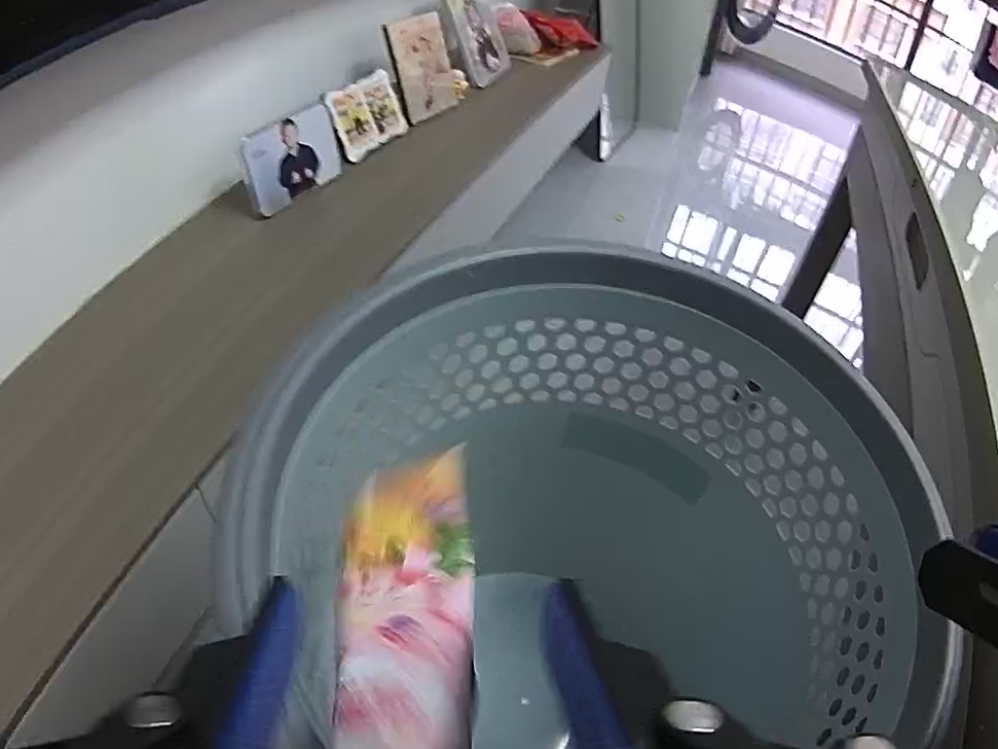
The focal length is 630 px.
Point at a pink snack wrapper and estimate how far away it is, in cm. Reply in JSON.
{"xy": [403, 691], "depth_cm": 11.4}
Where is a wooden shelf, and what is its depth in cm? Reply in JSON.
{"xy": [115, 403], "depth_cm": 61.3}
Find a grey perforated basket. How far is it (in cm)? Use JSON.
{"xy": [629, 280], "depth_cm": 26.1}
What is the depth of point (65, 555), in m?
0.50
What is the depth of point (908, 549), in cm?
18.8
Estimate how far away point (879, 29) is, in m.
2.33
